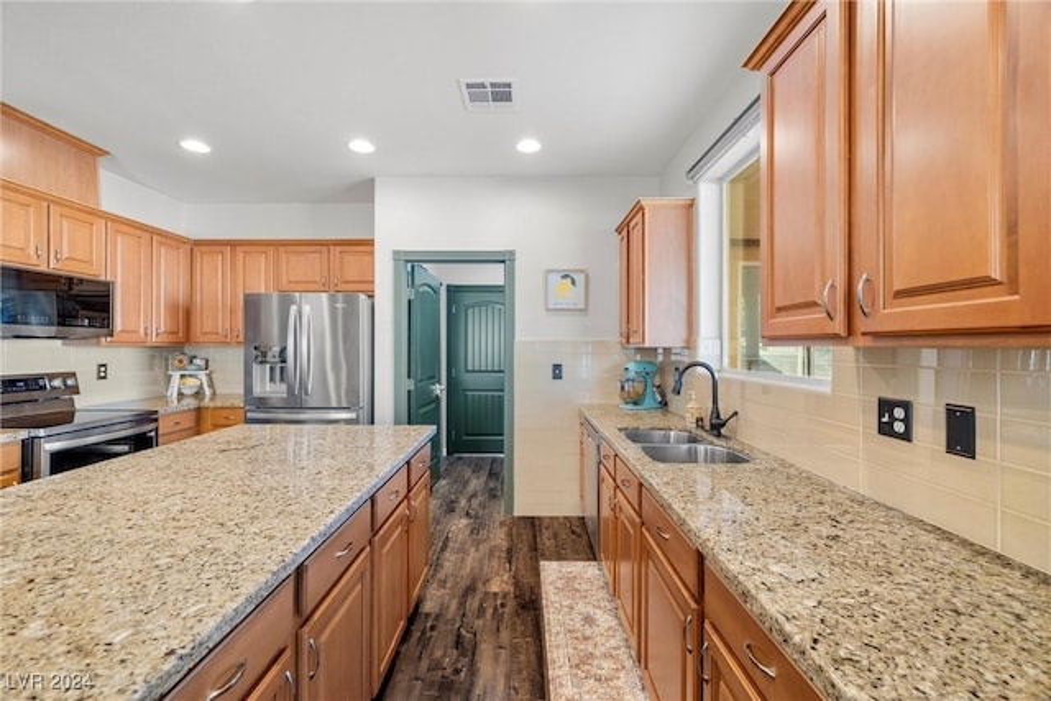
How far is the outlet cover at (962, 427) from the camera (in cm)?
102.8
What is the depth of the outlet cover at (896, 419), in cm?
121.4
